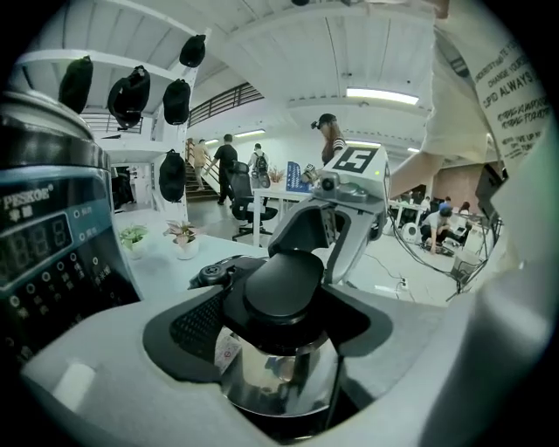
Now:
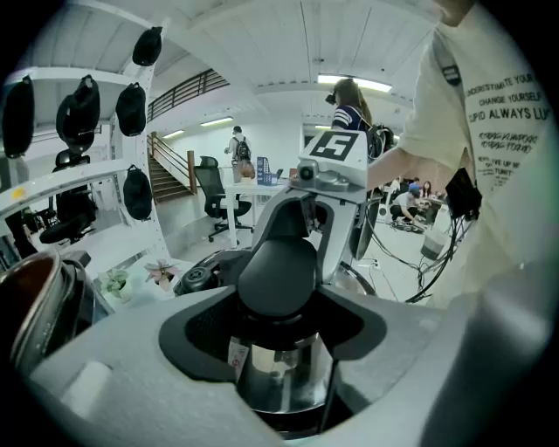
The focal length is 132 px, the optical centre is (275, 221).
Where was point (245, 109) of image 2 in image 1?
[277, 122]
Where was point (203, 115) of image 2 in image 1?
[237, 127]
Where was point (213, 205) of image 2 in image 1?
[241, 208]
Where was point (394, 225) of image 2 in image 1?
[423, 246]
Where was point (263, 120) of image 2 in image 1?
[293, 134]
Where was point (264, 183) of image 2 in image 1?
[292, 189]
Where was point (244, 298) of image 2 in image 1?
on the gripper
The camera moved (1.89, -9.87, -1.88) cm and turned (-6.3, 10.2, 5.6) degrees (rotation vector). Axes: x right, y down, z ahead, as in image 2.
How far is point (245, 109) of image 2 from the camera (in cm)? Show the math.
Same point in image 1: (277, 122)
Lens distortion: too large to triangulate
Depth ≈ 328.5 cm
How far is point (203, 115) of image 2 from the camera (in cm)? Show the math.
Same point in image 1: (237, 127)
Lens distortion: too large to triangulate
Depth ≈ 331.3 cm
